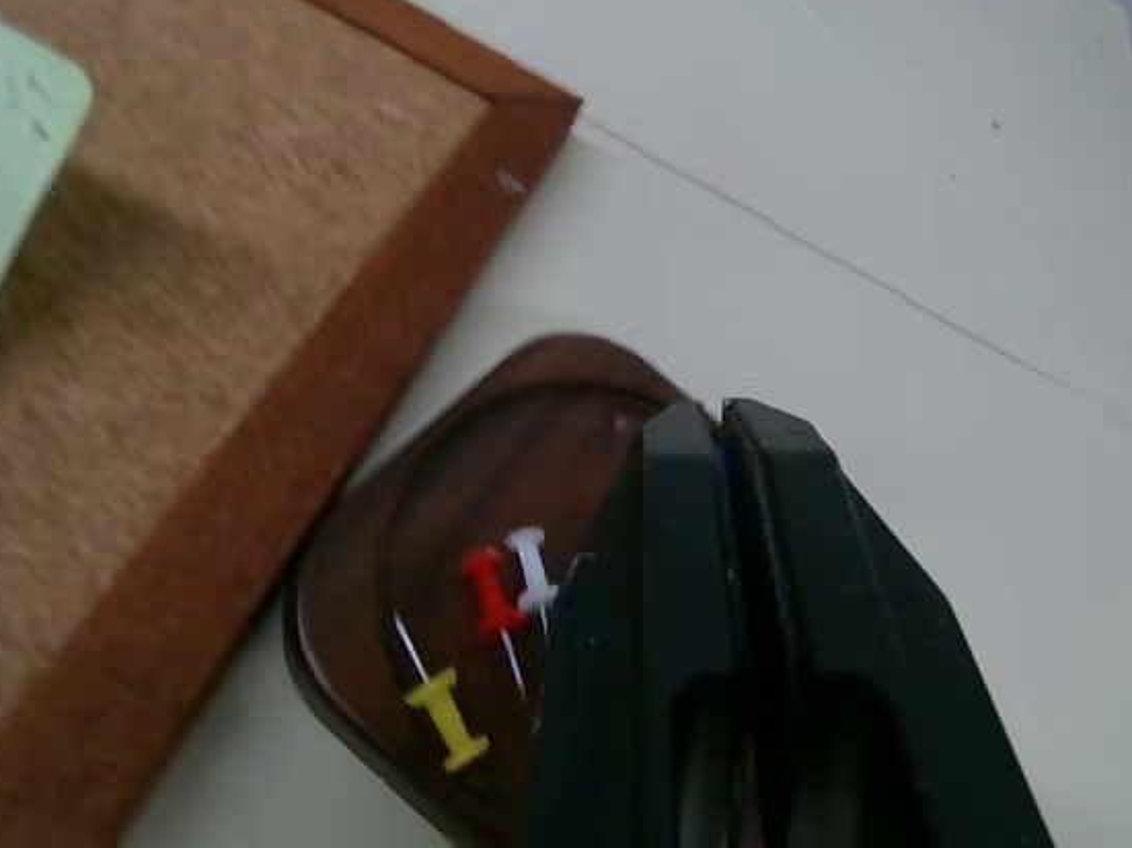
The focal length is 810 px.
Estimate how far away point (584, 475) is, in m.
0.154
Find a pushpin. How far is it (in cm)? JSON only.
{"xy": [430, 695], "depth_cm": 12.0}
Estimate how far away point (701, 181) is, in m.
0.223
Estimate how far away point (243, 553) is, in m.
0.117
